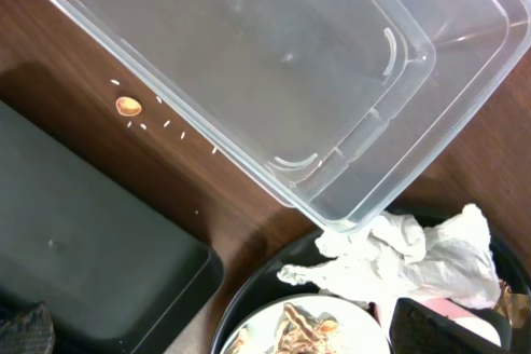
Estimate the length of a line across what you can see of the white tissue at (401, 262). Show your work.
True span ~ 21.0 cm
Edges: (278, 275), (491, 254)
Apparent span = sqrt((491 - 278)**2 + (275 - 254)**2) = 214 px
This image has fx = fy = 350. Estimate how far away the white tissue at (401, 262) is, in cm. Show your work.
Distance = focal length * true span / apparent span = 350 * 21.0 / 214 = 34.3 cm
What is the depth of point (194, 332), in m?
0.36
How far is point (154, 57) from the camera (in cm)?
28.8
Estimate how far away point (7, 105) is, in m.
0.28
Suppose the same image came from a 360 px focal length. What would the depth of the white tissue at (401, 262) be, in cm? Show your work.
Distance = focal length * true span / apparent span = 360 * 21.0 / 214 = 35.3 cm
